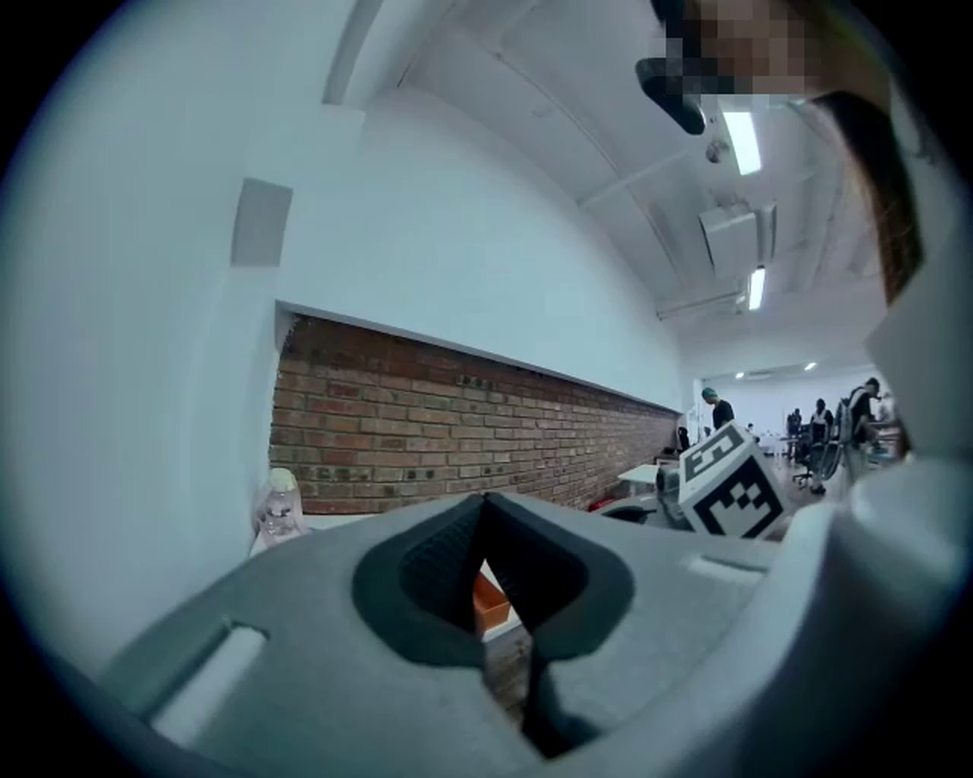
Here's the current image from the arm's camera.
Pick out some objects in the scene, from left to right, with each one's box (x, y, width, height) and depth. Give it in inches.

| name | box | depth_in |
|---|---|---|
| white table | [249, 515, 272, 126] | 22.8 |
| white table | [617, 465, 43, 30] | 71.9 |

